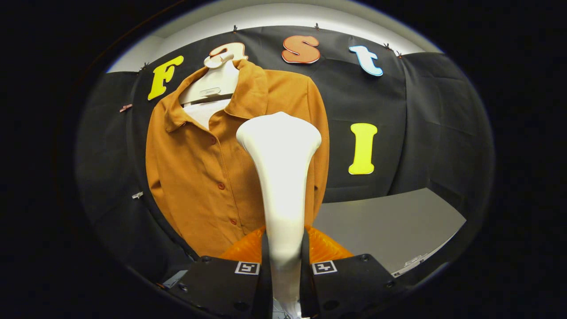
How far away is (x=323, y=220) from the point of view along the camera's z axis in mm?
341

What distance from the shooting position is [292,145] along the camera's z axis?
121 millimetres

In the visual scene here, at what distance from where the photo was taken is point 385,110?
60.5cm

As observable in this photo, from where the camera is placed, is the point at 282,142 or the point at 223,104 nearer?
the point at 282,142

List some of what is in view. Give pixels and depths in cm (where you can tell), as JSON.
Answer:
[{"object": "grey tabletop", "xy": [381, 226], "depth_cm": 28.1}, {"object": "white hanger", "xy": [212, 82]}, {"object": "orange-brown button-up shirt", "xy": [199, 168], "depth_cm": 24.5}, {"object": "white garment steamer", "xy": [281, 177], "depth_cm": 11.4}]

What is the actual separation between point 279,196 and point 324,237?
0.057m

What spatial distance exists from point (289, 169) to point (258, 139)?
40 mm

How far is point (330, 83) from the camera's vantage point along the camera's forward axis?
1.857 feet

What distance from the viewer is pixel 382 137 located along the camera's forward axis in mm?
656

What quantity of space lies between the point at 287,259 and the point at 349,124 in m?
0.692

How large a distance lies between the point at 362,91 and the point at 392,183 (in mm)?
679

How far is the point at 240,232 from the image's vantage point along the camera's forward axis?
26.9 cm

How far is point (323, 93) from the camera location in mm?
584

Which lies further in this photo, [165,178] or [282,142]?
[165,178]

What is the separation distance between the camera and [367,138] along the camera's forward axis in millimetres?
657

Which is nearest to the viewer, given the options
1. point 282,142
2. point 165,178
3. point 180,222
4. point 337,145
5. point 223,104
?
point 282,142

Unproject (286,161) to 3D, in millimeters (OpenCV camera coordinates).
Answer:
(-1, -4, 117)

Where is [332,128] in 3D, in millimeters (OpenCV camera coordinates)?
(209, -200, 640)
